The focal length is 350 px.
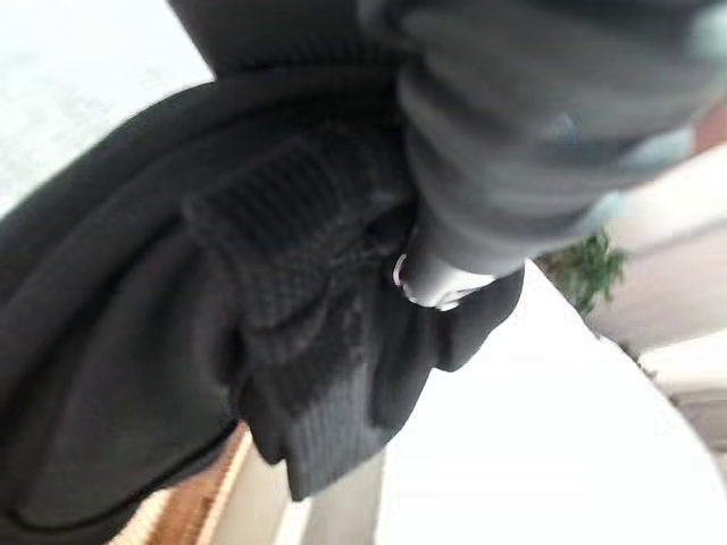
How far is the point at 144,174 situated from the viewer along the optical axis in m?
0.066

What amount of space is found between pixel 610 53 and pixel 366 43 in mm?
43

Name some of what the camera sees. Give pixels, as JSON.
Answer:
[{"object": "black garment", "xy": [172, 341]}]

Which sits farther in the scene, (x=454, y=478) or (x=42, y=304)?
(x=454, y=478)

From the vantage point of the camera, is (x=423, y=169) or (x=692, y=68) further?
(x=423, y=169)

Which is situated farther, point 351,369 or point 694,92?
point 351,369

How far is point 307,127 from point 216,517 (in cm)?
51.8

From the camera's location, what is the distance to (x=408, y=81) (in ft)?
0.219

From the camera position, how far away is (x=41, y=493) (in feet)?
0.267

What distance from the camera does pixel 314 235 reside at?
69mm

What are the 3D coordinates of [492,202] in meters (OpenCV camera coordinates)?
(0.024, -0.018, 0.072)

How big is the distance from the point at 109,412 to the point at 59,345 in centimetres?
1.8

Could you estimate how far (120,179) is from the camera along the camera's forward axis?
6.6cm

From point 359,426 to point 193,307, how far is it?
2.17 inches

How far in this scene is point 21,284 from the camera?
0.070 meters

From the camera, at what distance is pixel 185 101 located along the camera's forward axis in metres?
0.067

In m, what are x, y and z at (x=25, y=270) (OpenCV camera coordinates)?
(-0.068, -0.004, 0.069)

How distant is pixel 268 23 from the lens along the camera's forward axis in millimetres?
65
